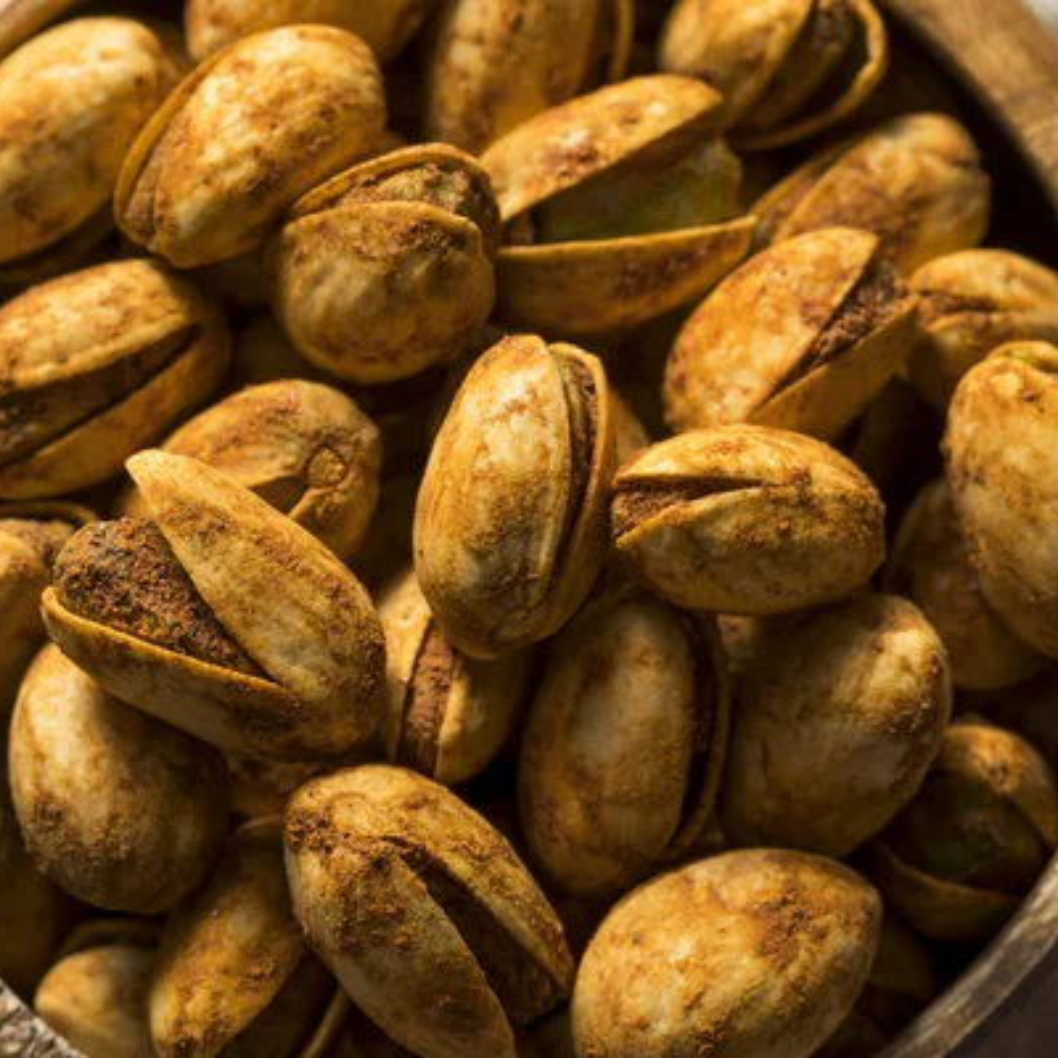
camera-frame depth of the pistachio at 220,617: 14.4 cm
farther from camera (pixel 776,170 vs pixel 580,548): pixel 776,170
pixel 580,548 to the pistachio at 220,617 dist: 2.0 cm
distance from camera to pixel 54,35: 16.1 cm
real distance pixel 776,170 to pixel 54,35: 4.6 cm
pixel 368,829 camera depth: 14.2 cm
